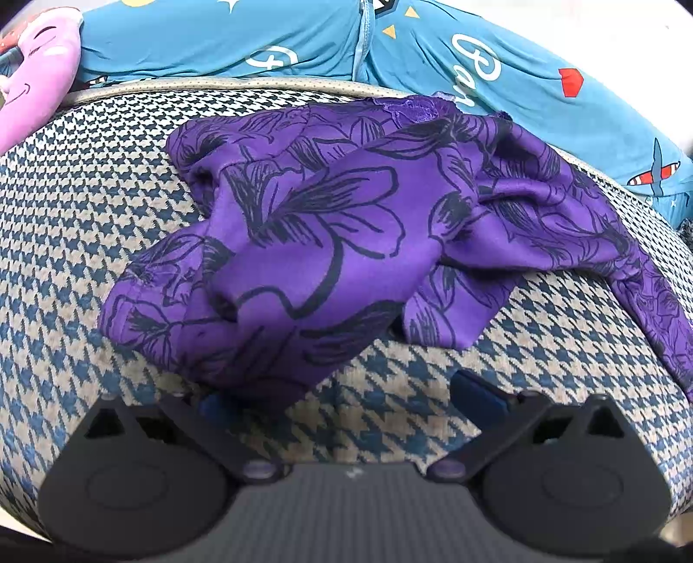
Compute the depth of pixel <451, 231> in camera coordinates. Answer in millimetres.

142mm

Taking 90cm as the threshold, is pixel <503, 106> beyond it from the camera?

No

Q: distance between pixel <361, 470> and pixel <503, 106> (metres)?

0.513m

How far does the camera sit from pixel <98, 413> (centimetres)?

6.7cm

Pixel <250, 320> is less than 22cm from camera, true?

Yes

